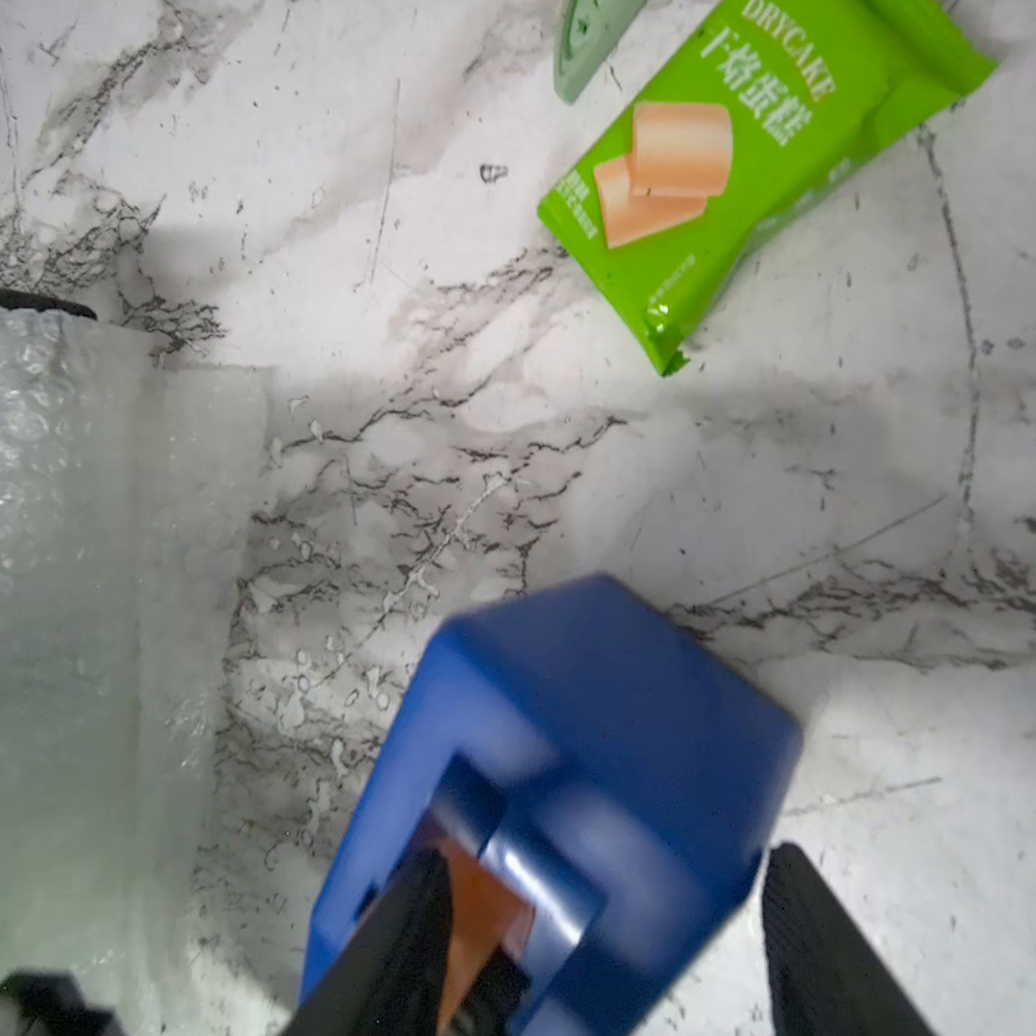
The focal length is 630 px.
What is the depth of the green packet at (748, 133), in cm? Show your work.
Actual size ~ 4.3 cm
Opposite edges: (674, 54), (814, 203)
Size in the image = sqrt((814 - 674)**2 + (203 - 54)**2) = 204 px
Distance from the camera = focal length * actual size / size in the image = 630 * 4.3 / 204 = 13.3 cm
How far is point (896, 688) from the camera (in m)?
0.134
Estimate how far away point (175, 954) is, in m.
0.233
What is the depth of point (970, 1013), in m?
0.131
